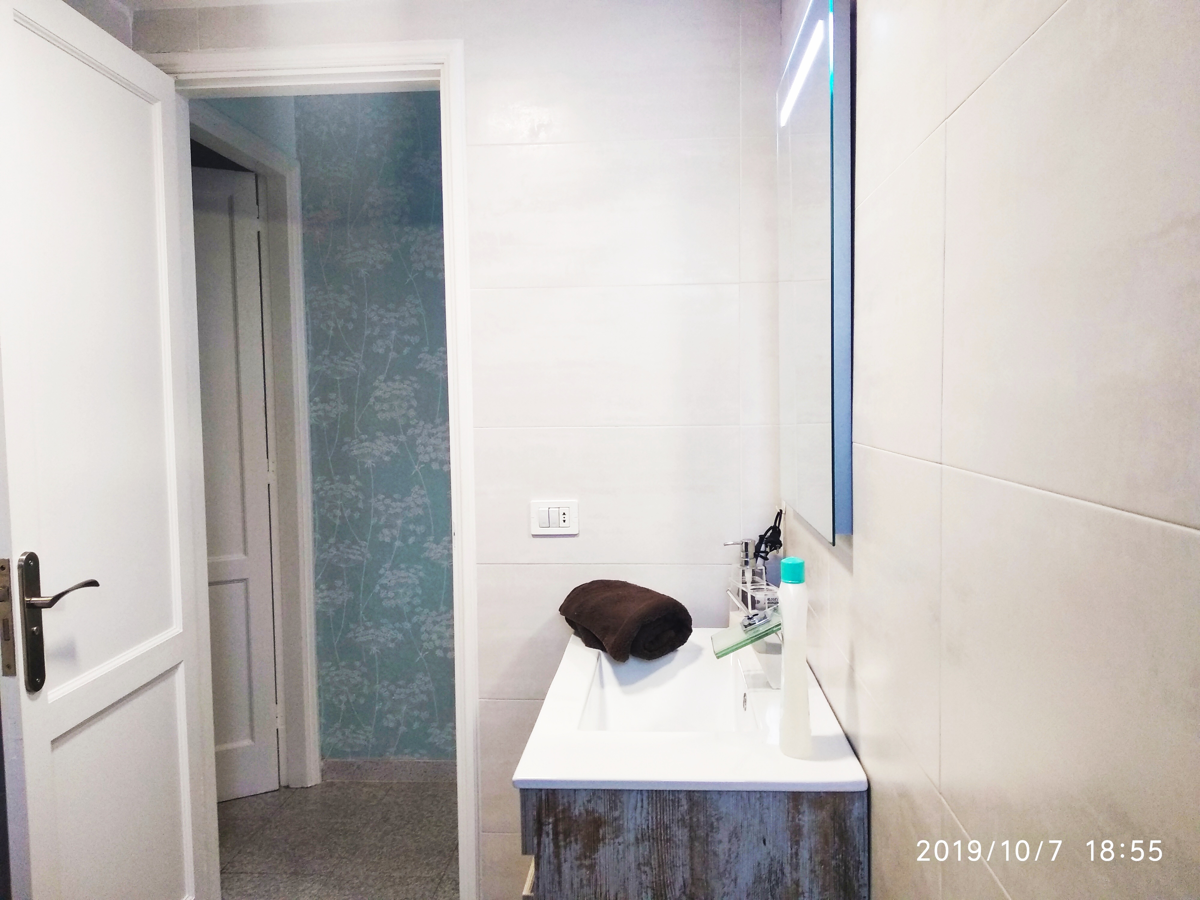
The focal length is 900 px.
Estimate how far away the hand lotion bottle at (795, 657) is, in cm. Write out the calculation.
Endpoints: (794, 556), (795, 758)
Real size ≈ 28.1 cm
Size in the image = √((795 - 794)² + (758 - 556)²) = 202 px
Depth = focal length · real size / size in the image = 900 · 28.1 / 202 = 125.2 cm
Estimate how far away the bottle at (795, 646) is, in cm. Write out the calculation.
Endpoints: (795, 557), (795, 757)
Real size ≈ 27.9 cm
Size in the image = 757 - 557 = 200 px
Depth = focal length · real size / size in the image = 900 · 27.9 / 200 = 125.5 cm
